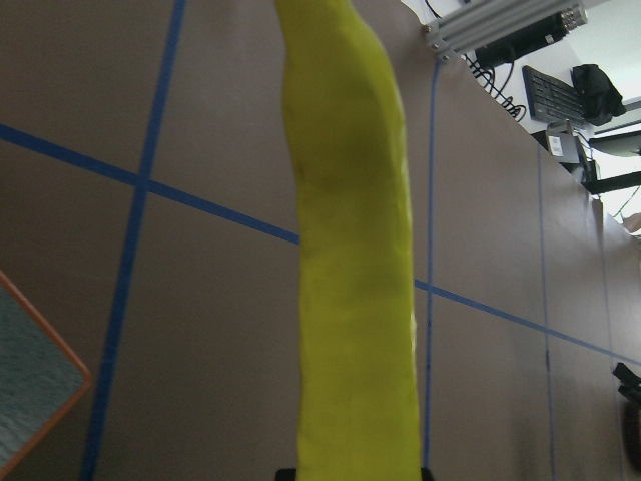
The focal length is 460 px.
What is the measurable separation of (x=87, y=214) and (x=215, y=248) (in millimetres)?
107

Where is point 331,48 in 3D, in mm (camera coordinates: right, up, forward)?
(3, 53, 128)

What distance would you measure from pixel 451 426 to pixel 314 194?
57.5cm

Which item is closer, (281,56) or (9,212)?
(9,212)

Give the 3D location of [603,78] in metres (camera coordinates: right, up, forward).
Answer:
(0.943, 0.546, 1.543)

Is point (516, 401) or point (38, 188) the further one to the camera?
point (516, 401)

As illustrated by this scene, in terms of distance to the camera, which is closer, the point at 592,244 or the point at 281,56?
the point at 281,56

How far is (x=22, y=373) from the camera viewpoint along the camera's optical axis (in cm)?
25.1

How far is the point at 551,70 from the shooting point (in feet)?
4.777

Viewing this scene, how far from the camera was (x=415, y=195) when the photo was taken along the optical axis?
634 mm

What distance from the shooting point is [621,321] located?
1.249 metres

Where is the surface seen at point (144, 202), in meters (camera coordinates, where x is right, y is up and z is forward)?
(-0.139, 0.031, 0.367)

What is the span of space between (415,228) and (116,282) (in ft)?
1.302

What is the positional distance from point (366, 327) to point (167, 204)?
0.293 m

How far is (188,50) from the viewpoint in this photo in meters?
0.414

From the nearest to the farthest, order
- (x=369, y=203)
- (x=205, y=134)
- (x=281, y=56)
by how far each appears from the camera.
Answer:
(x=369, y=203)
(x=205, y=134)
(x=281, y=56)

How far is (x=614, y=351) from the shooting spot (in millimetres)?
1169

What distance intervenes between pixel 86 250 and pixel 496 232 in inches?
25.91

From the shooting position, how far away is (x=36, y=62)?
1.066 ft

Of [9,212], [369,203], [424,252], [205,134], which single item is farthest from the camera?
[424,252]

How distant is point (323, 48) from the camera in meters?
0.128

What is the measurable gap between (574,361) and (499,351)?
1.101ft

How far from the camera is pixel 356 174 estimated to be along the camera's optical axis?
13.2 centimetres
